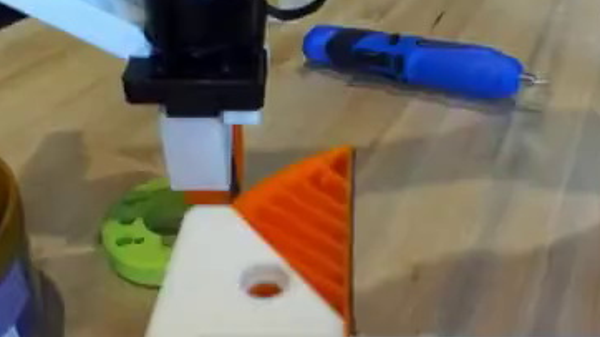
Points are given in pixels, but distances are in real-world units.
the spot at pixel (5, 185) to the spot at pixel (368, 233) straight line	21.7cm
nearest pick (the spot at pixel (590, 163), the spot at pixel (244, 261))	the spot at pixel (244, 261)
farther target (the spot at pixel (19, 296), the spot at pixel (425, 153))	the spot at pixel (425, 153)
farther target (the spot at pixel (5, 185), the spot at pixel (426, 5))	the spot at pixel (426, 5)
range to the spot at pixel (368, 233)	40.6cm
